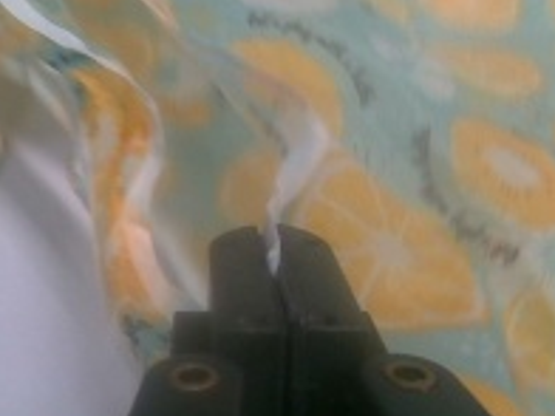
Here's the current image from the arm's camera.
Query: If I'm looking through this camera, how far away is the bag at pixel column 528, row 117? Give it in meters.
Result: 0.250 meters
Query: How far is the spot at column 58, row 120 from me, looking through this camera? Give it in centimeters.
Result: 23.2 centimeters
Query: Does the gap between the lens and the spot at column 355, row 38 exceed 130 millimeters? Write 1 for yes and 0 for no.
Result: 1
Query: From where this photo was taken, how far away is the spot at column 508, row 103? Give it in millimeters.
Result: 254 millimeters
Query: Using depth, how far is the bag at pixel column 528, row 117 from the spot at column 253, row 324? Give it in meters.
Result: 0.204 meters
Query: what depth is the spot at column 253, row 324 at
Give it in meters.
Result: 0.079 meters
